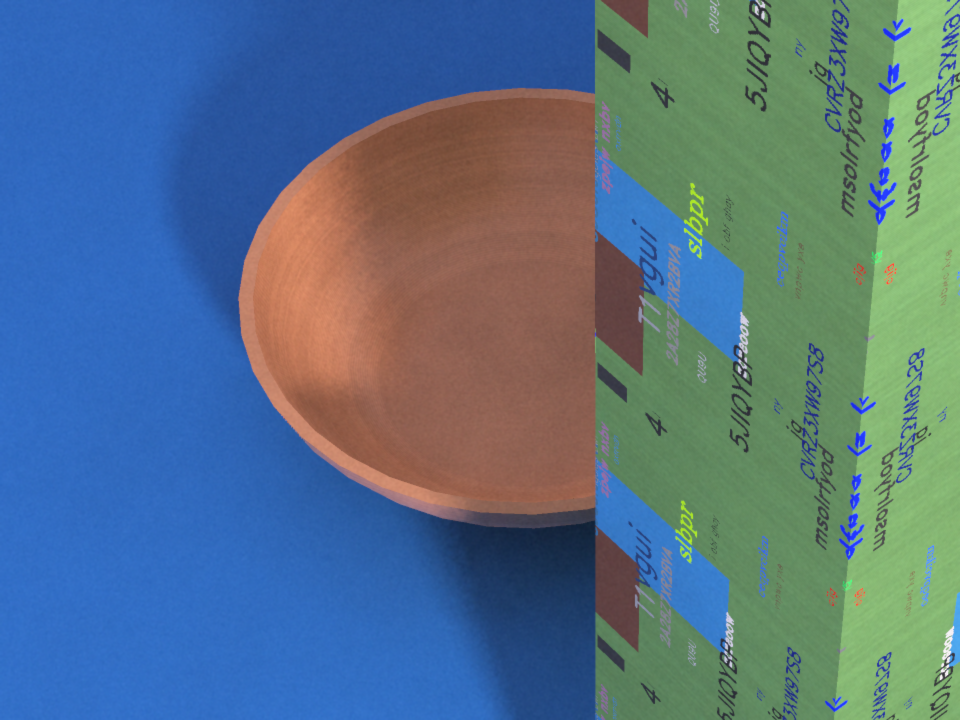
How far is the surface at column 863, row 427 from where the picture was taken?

45.4 cm

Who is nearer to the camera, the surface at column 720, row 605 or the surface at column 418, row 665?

the surface at column 720, row 605

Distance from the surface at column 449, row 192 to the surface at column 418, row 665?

11.9 cm

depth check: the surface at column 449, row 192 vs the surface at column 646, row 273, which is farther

the surface at column 449, row 192

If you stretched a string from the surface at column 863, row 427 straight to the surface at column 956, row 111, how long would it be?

5.3 cm

